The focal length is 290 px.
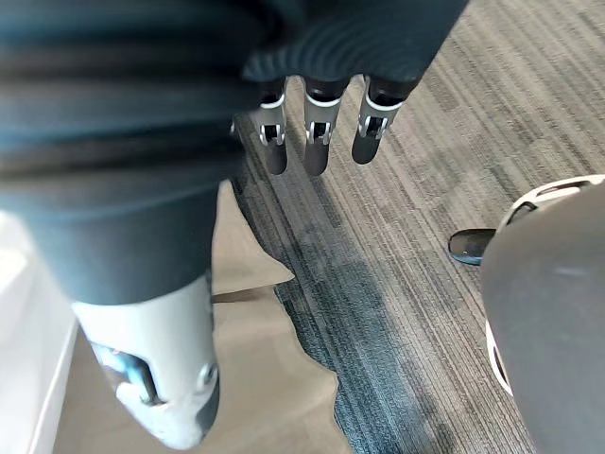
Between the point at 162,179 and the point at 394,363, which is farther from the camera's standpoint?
the point at 394,363

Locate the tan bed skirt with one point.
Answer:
(266, 377)

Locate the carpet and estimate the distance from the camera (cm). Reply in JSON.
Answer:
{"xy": [425, 237], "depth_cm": 57.2}

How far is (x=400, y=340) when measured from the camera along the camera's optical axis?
57.2 centimetres

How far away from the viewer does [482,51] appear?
0.564 m

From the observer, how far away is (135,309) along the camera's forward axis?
0.063 metres

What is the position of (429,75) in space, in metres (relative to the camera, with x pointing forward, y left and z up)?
(0.599, -0.282, 0.342)

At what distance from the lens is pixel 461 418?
517 mm

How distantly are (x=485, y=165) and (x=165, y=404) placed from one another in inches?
24.82

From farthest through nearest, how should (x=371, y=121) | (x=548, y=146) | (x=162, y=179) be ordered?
(x=548, y=146) → (x=371, y=121) → (x=162, y=179)

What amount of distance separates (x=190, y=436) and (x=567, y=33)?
80.8cm

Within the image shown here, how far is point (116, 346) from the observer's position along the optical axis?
0.066 m

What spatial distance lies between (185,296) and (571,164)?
0.662 m

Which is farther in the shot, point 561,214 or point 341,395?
point 341,395

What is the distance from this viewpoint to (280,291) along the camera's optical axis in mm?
688

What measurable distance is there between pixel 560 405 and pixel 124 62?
223 mm

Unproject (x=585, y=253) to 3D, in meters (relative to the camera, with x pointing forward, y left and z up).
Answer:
(0.133, -0.137, -0.008)

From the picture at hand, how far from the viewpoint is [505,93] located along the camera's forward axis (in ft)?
1.765

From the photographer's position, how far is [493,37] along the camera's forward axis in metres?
0.559
